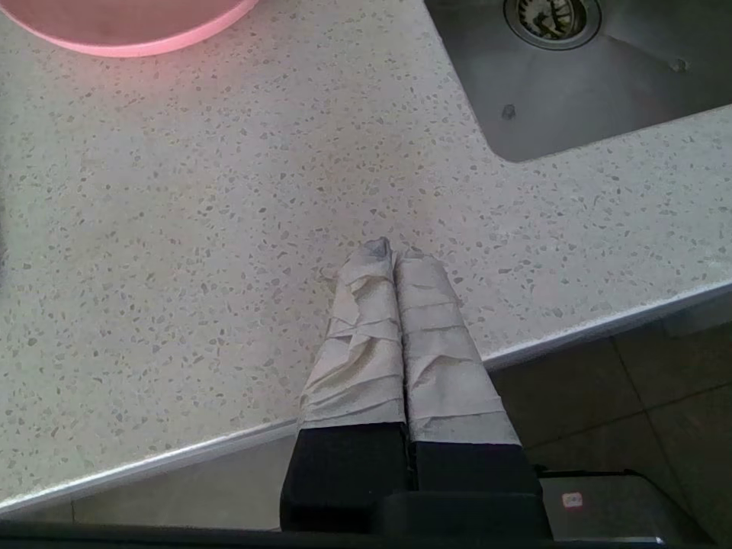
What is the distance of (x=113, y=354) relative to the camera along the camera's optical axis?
9.40 inches

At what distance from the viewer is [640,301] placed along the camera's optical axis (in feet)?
0.836

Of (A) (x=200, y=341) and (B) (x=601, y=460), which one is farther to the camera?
(B) (x=601, y=460)

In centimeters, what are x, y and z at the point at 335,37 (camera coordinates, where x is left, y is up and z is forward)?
(2.0, 15.5, 32.6)

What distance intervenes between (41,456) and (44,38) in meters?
0.241

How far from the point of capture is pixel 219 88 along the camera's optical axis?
0.303m

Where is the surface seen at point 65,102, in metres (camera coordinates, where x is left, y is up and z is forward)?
(0.185, 0.106, 0.296)

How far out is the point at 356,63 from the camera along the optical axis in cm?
31.9

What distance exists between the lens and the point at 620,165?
0.286 metres

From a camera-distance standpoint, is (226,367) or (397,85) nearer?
(226,367)

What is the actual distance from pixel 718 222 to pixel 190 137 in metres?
0.298

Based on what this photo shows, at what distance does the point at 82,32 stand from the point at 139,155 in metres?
0.094

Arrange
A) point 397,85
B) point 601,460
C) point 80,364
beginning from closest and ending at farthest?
point 80,364
point 397,85
point 601,460

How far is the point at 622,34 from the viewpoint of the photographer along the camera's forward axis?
61.7 centimetres

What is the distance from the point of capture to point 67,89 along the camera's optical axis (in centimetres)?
30.0

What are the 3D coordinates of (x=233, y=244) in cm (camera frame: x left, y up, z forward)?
(7.1, 1.6, 26.2)

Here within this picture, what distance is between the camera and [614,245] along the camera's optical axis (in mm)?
268

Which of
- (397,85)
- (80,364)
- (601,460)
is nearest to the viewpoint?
(80,364)

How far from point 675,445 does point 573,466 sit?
0.743 feet

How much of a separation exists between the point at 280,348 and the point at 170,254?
0.261 feet

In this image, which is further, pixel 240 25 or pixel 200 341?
pixel 240 25

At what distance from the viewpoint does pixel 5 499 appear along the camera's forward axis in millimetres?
212

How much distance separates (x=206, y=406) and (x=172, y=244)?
0.089m
